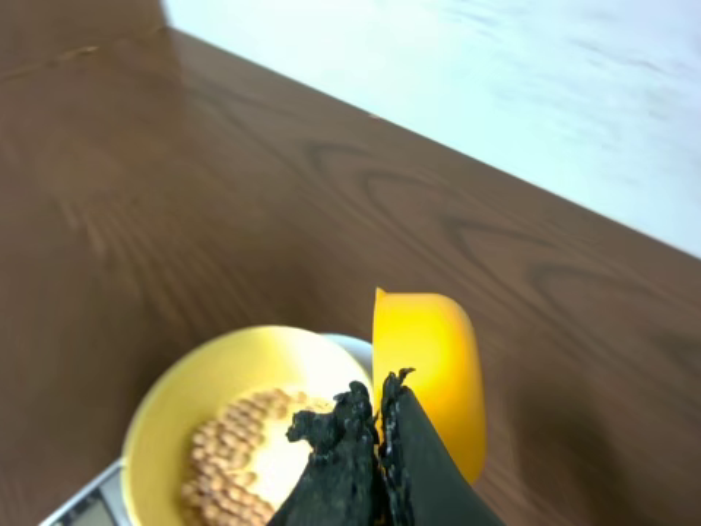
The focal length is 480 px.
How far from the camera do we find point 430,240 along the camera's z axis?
0.43 m

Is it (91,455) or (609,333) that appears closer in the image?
(91,455)

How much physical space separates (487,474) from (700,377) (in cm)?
16.8

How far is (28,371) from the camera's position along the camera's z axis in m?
0.36

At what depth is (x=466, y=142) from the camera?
20.01 inches

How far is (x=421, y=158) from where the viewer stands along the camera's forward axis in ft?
1.71

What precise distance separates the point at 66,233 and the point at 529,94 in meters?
0.46

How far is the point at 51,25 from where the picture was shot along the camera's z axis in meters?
0.75

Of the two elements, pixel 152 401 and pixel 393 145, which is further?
pixel 393 145

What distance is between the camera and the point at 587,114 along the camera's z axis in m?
0.40

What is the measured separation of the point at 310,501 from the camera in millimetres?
62

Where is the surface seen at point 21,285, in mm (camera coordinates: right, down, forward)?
(-289, 20, 422)

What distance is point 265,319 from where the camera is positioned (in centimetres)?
37.7

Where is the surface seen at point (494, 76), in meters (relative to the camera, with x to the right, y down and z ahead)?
(0.136, -0.176, 0.442)

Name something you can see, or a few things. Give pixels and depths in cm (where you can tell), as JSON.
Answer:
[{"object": "yellow scoop", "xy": [434, 371]}, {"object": "white wall", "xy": [602, 103], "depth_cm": 38.2}]

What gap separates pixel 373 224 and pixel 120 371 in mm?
243

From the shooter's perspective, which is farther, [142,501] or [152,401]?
[152,401]

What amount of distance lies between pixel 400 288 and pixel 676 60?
10.29 inches
